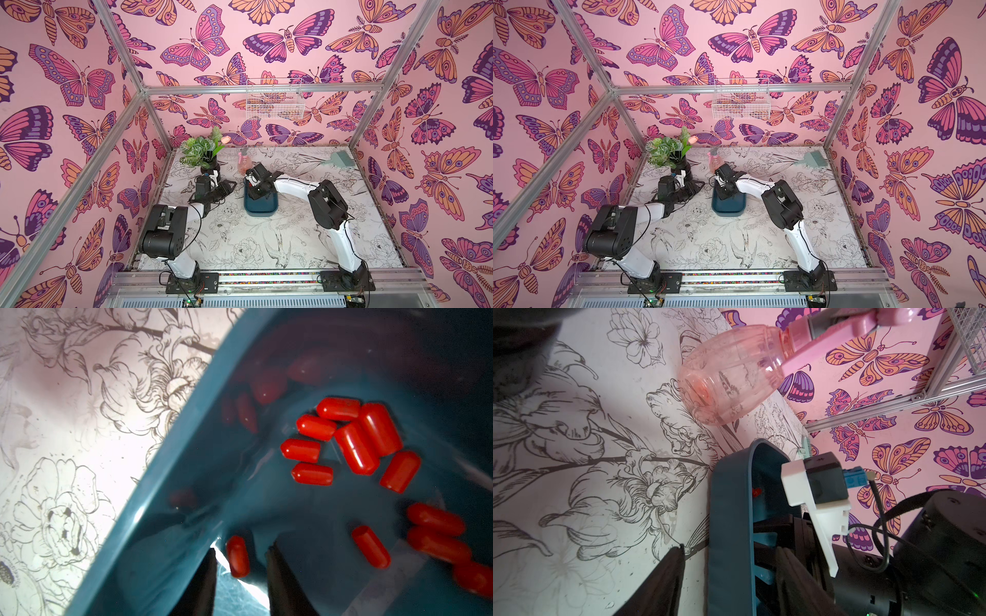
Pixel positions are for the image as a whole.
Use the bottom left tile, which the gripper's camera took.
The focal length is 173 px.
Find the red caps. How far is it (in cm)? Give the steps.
Pixel: (355, 436)
Edges: (345, 425), (370, 474)
Size in the image = √((370 - 345)² + (474 - 425)²) = 55 px
Physical size ≈ 2.4 cm
Depth = focal length × physical size / size in the image = 173 × 2.4 / 55 = 7.5 cm
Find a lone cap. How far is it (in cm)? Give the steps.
Pixel: (238, 555)
Edges: (228, 558), (248, 554)
Size in the image = √((248 - 228)² + (558 - 554)²) = 20 px
Physical size ≈ 1.1 cm
Depth = focal length × physical size / size in the image = 173 × 1.1 / 20 = 9.5 cm
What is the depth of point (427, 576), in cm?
8.1
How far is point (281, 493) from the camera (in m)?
0.094
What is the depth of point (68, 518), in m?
0.135
